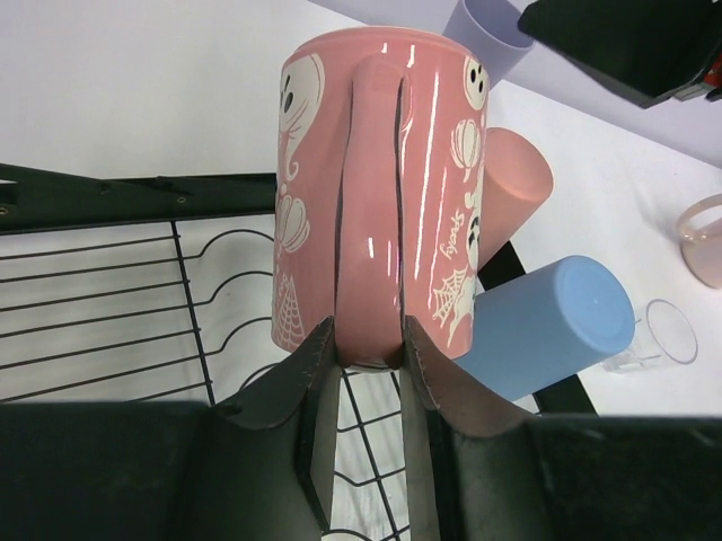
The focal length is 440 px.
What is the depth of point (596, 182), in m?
0.60
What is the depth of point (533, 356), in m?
0.26
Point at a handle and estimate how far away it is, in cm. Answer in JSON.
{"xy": [369, 293], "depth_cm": 13.0}
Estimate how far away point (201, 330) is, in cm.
28.7
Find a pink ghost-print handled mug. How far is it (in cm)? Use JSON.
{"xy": [381, 129], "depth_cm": 13.8}
